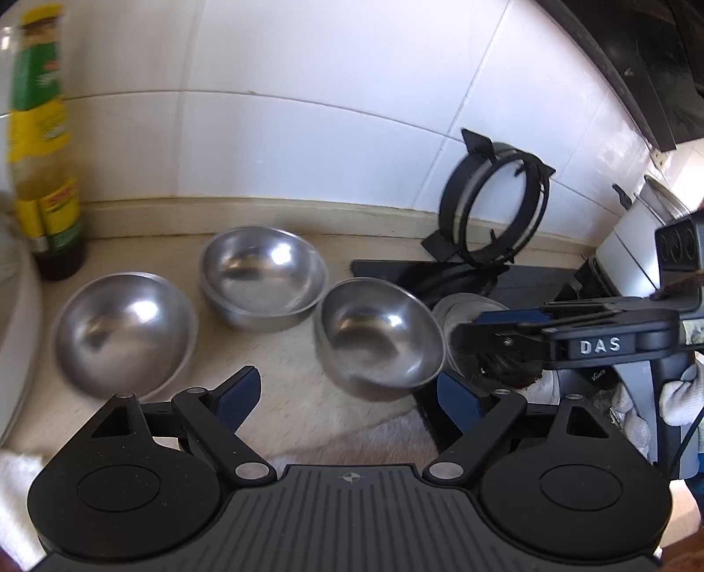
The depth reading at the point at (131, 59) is 7.6 inches.
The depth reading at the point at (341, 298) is 11.1 inches.
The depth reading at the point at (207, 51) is 8.7 inches.
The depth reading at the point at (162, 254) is 12.5 inches.
